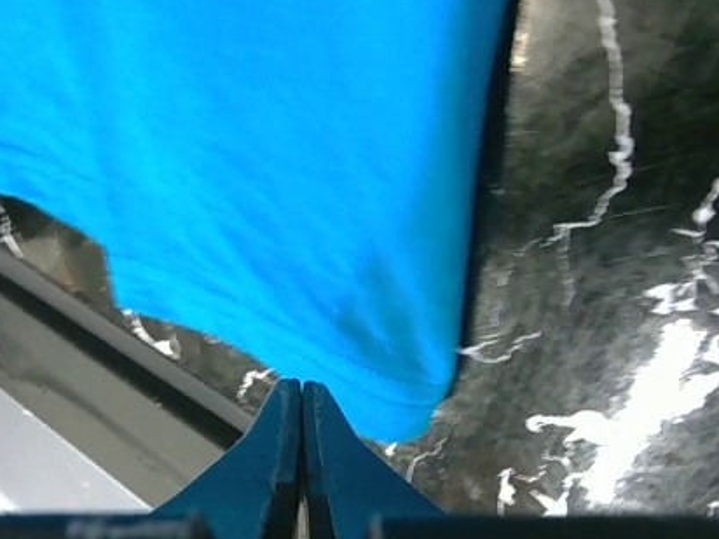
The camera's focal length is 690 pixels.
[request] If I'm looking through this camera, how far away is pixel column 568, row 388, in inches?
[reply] 5.8
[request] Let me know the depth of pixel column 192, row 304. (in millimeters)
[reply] 198
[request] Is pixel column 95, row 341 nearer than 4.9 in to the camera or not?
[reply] No.
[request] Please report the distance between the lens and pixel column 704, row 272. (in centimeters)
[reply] 11.7
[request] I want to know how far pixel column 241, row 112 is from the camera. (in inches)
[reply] 6.0
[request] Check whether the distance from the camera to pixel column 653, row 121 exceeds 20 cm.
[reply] No.
